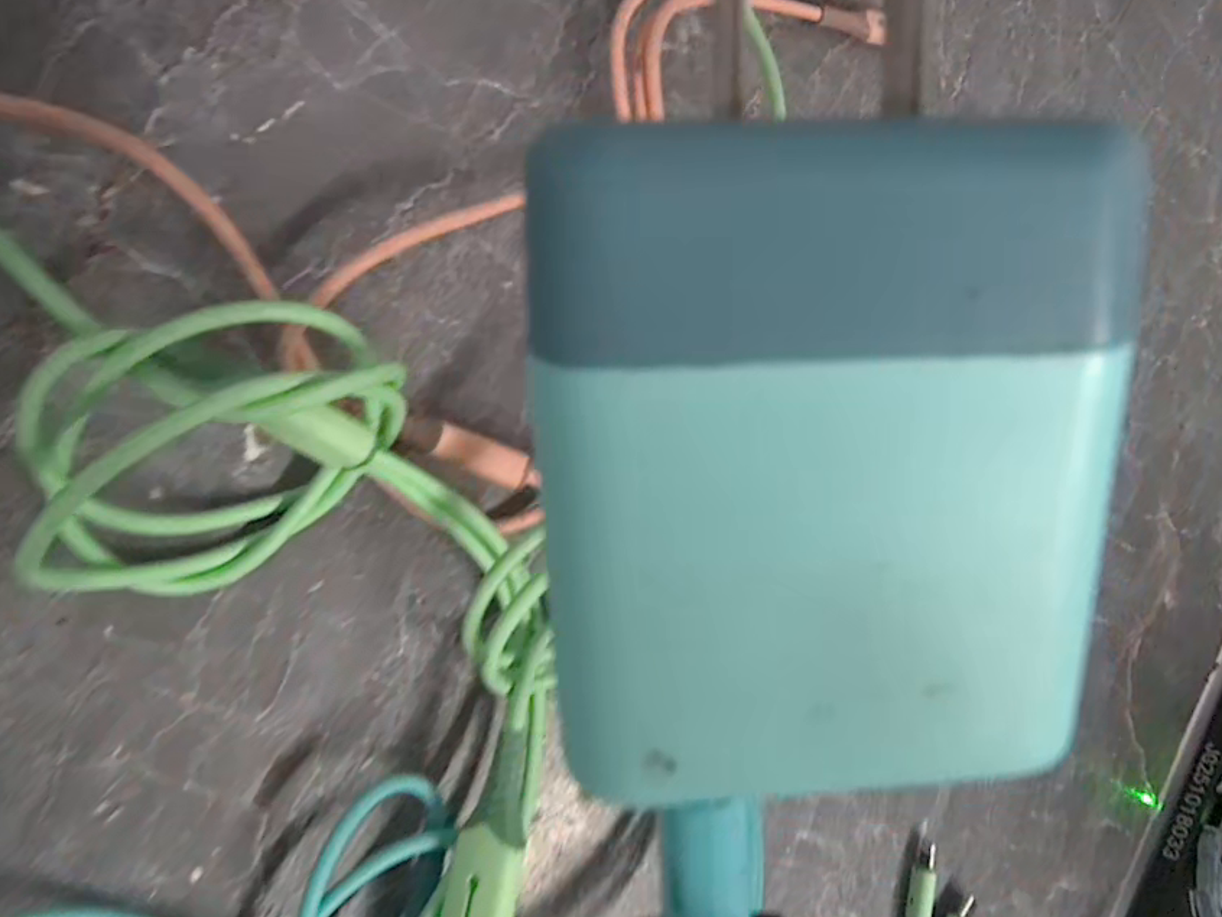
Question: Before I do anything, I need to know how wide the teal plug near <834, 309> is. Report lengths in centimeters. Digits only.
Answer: 3.7

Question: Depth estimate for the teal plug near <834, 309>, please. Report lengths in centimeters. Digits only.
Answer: 5.8

